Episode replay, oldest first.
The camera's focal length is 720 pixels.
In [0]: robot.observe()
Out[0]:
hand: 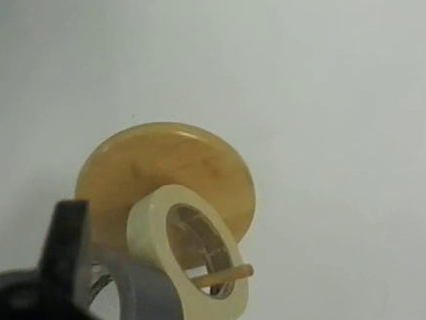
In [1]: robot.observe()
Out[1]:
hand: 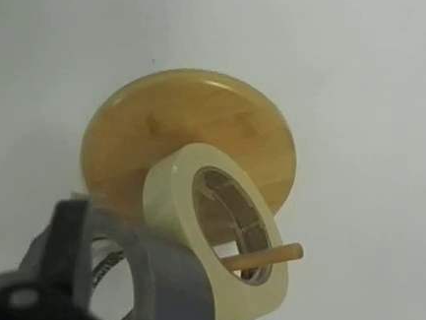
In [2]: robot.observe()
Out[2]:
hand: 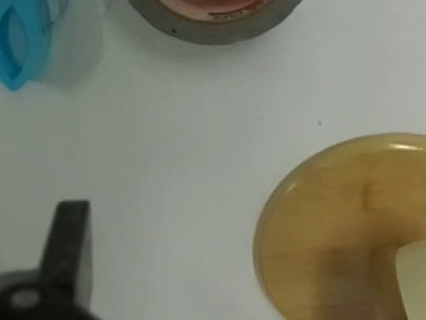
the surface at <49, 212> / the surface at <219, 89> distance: 15 cm
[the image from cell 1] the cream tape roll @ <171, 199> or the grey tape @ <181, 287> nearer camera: The grey tape
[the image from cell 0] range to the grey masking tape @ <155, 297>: 45 cm
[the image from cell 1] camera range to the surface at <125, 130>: 53 cm
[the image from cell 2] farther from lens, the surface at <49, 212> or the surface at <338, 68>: The surface at <49, 212>
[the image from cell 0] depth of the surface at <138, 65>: 59 cm
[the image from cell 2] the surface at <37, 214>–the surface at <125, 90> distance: 11 cm
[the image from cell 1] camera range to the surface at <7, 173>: 57 cm
